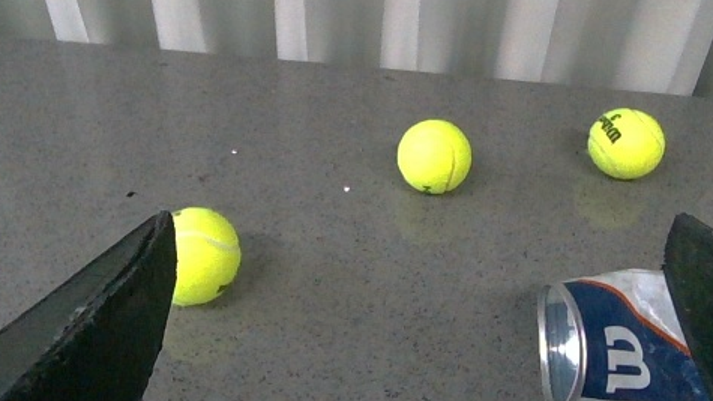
How far off is the can from the hand's fingertips in inches? 12.4 inches
